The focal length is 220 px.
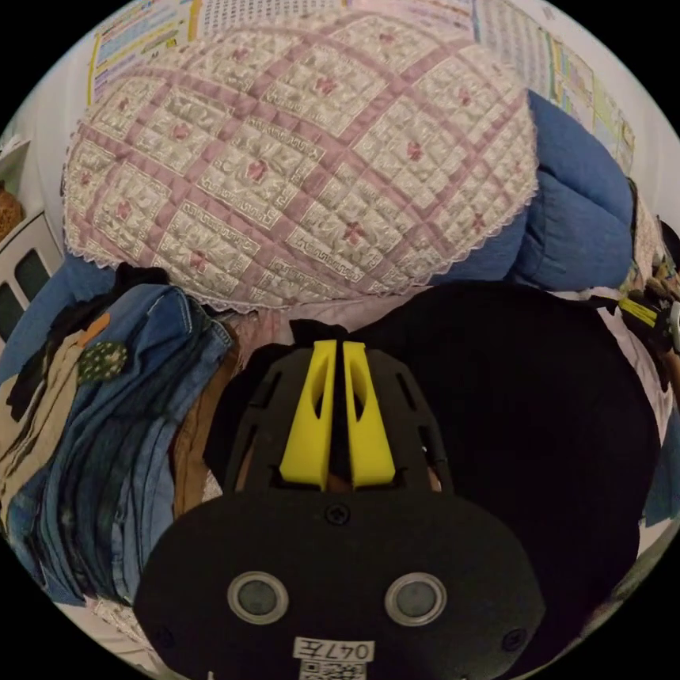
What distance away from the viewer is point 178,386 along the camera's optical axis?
0.34 m

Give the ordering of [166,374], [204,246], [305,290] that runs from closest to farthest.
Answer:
1. [166,374]
2. [204,246]
3. [305,290]

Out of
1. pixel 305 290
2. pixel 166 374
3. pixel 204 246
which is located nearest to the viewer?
pixel 166 374

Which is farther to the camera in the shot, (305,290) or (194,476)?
(305,290)

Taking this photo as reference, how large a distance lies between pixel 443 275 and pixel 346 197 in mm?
311

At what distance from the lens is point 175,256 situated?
378 mm

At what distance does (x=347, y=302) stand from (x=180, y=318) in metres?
0.37

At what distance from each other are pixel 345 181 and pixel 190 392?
497 millimetres

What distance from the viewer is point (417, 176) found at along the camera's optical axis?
1.181 ft

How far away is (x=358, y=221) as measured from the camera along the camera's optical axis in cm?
40.3

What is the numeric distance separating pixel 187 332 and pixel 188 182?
312mm

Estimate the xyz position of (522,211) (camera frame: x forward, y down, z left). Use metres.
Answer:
(0.434, -0.361, -0.504)

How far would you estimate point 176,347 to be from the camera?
304 millimetres

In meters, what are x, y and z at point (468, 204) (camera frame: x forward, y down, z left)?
(0.396, -0.303, -0.284)

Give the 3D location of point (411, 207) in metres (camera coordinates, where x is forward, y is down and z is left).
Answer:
(0.393, -0.270, -0.143)

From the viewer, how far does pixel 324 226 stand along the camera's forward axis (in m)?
0.40

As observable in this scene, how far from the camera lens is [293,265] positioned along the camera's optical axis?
1.465 ft

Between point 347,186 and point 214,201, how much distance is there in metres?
0.26

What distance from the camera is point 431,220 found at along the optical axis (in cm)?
41.1

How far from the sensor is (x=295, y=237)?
408mm

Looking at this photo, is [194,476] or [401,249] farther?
[401,249]

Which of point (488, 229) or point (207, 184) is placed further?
point (488, 229)

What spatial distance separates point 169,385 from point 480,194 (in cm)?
74.0
